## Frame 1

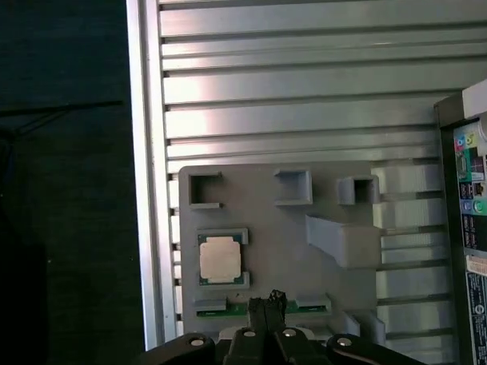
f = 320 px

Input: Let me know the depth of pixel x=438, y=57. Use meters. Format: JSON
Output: {"estimate_m": 0.372}
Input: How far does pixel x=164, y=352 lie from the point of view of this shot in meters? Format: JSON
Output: {"estimate_m": 0.097}
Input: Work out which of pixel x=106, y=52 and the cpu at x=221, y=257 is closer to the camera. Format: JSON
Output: {"estimate": "cpu at x=221, y=257"}
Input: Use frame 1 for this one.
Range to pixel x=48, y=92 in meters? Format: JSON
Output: {"estimate_m": 1.223}
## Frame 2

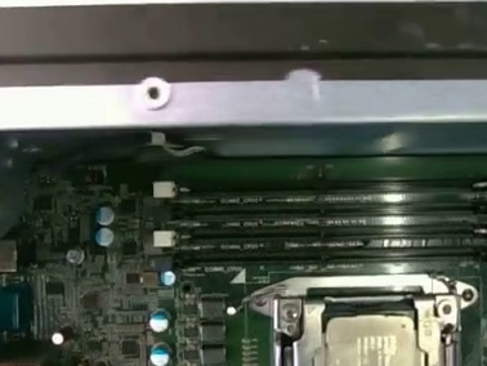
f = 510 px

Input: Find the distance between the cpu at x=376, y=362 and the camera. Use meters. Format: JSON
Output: {"estimate_m": 0.224}
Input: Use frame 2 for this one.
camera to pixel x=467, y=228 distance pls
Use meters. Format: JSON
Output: {"estimate_m": 0.236}
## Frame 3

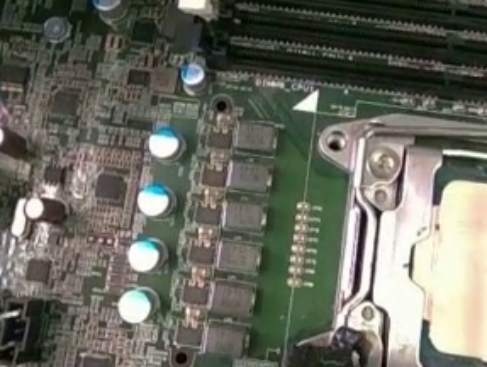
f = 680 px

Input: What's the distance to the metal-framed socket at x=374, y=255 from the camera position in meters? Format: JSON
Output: {"estimate_m": 0.173}
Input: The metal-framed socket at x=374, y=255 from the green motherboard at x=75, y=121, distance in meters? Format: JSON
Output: {"estimate_m": 0.088}
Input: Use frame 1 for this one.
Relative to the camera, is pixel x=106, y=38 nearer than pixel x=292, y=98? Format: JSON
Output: {"estimate": false}
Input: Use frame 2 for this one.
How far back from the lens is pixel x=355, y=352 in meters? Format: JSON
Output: {"estimate_m": 0.223}
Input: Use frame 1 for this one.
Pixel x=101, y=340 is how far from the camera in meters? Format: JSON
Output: {"estimate_m": 1.161}
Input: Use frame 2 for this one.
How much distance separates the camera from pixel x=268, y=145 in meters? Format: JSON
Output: {"estimate_m": 0.226}
